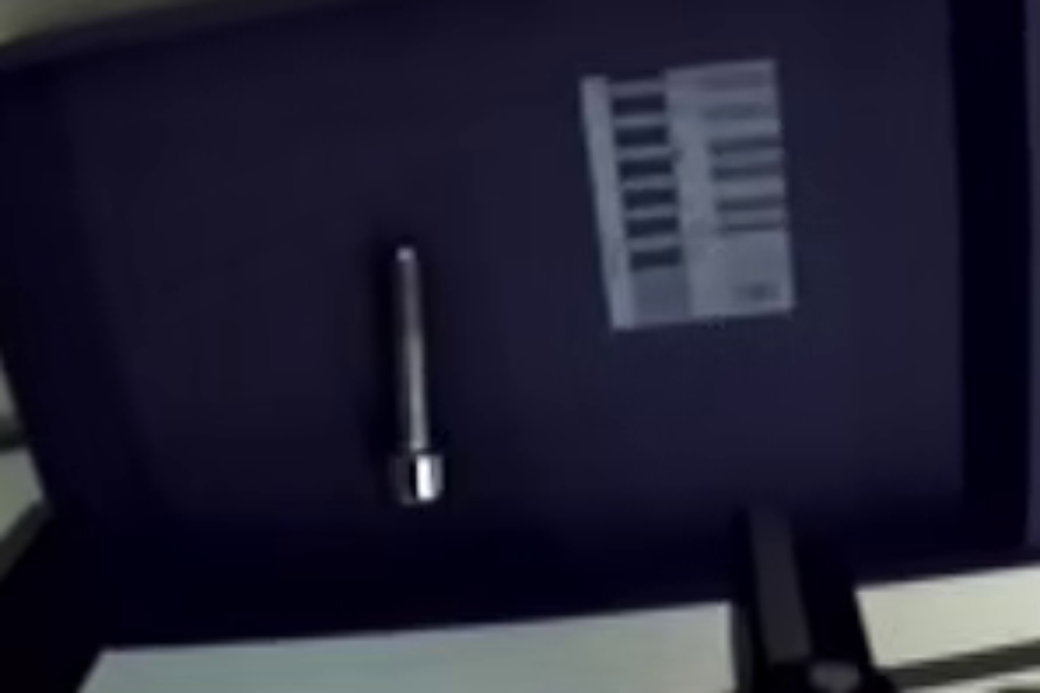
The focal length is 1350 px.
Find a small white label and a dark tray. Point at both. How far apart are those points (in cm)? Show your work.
Small white label: pixel (681, 127), depth ≈ 24.5 cm
Dark tray: pixel (828, 372), depth ≈ 26.7 cm
Difference across the image ≈ 5.4 cm
Depth difference = 26.7 − 24.5 = 2.2 cm
Total distance = √(difference across the image² + depth difference²) = √(5.4² + 2.2²) = 5.8 cm
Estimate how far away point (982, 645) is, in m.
0.30
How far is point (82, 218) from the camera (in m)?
0.25
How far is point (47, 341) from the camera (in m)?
0.24
